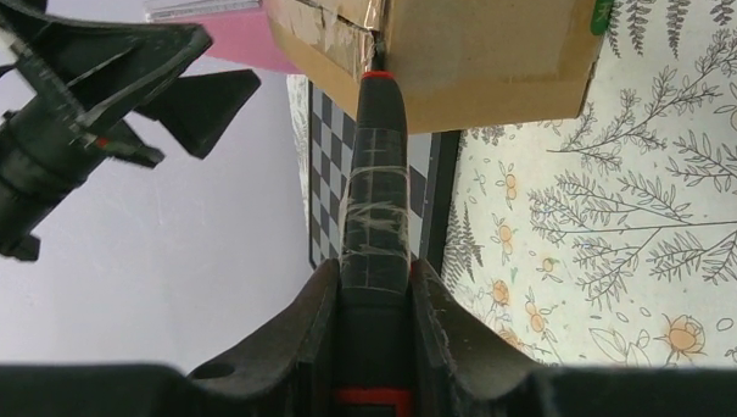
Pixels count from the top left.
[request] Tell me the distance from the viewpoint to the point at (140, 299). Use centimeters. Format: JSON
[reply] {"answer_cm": 84.8}
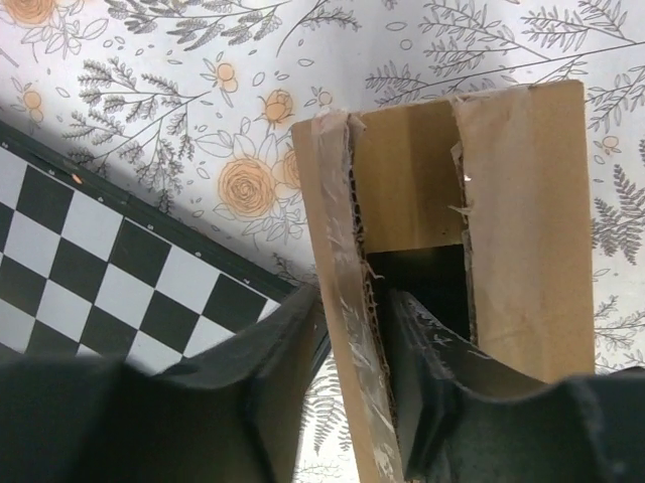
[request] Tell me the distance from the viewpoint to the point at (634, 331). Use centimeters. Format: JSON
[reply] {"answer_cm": 25.4}
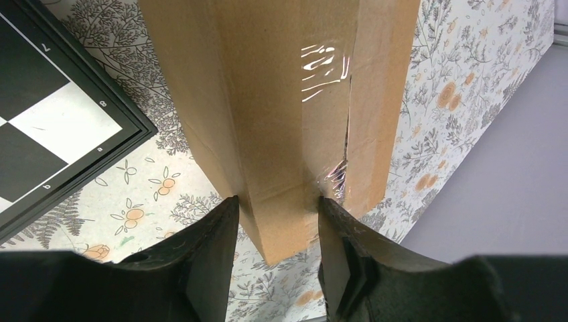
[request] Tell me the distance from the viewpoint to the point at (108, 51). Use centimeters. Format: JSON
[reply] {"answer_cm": 16.9}
